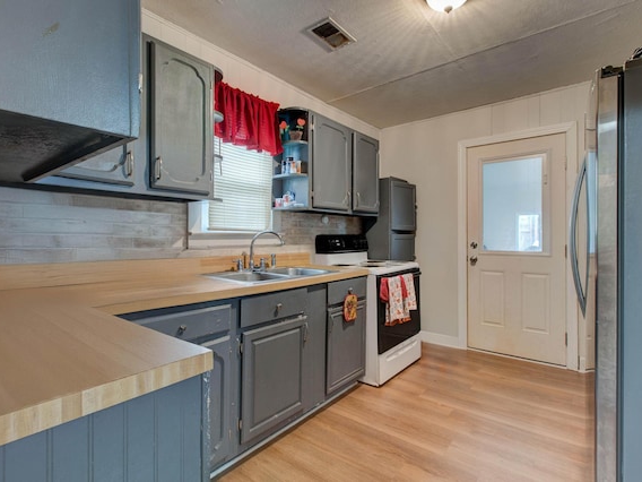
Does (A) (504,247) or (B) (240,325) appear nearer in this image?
(B) (240,325)

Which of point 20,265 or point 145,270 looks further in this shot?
point 145,270

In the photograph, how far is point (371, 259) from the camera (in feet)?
11.6

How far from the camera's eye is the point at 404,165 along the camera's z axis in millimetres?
3889

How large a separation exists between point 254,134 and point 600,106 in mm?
1977

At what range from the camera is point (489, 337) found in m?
3.33

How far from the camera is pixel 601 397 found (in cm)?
113

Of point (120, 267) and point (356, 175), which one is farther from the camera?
point (356, 175)

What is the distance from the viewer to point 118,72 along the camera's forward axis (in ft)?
2.26

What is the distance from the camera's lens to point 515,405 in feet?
7.64

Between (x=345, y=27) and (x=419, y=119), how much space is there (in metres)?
1.84

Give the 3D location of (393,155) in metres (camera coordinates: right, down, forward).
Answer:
(0.85, -1.00, 3.98)

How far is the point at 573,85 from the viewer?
2854 millimetres

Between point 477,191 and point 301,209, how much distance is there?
1.84 m

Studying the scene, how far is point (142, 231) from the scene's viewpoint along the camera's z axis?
1969 millimetres

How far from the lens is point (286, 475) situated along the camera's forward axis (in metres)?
1.66

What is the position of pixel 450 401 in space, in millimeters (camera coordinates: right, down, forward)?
(913, 1127, 2389)

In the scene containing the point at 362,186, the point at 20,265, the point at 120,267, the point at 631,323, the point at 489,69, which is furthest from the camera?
the point at 362,186

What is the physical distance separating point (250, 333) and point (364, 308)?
1.12m

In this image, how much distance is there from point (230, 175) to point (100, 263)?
1028mm

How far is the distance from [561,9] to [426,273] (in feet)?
8.07

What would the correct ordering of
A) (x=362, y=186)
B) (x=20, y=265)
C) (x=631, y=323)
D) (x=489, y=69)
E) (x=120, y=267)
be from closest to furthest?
(x=631, y=323)
(x=20, y=265)
(x=120, y=267)
(x=489, y=69)
(x=362, y=186)

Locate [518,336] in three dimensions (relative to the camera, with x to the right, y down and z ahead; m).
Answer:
(1.86, 0.90, 3.17)
